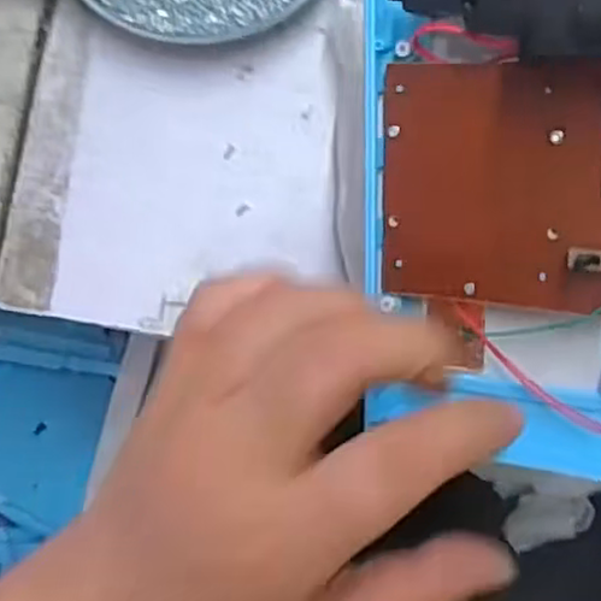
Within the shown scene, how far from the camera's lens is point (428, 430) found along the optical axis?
0.205 meters

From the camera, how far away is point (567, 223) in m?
0.224

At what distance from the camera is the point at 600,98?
21.0cm

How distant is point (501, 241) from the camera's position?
0.236 m

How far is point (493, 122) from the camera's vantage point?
22.7 cm

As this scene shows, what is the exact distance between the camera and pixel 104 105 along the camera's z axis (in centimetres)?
37.3

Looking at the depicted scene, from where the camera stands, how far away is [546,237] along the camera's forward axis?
0.229 metres

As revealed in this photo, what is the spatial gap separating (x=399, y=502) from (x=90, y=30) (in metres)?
0.273

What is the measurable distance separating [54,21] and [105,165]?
0.233 feet

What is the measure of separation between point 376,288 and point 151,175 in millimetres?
154

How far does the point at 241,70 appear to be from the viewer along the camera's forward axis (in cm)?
36.3

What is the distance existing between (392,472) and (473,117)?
0.104m

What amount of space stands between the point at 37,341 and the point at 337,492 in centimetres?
46.8

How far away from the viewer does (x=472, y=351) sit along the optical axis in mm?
257

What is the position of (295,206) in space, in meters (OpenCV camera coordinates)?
(-0.001, -0.043, 0.361)

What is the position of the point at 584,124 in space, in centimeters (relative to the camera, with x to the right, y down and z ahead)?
(8.1, -5.0, 21.4)

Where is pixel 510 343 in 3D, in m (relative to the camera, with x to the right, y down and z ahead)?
(0.067, 0.013, 0.251)
